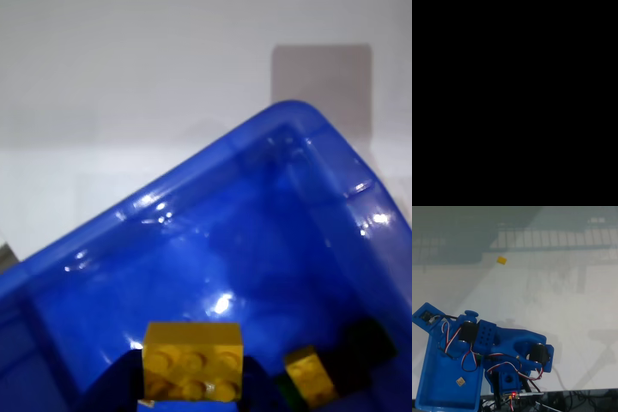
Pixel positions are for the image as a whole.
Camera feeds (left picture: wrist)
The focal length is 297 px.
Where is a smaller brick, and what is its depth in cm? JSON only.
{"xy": [312, 372], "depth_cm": 15.3}
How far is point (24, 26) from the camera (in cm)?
18.5
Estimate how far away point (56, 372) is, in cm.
18.5
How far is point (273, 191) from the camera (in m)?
0.164
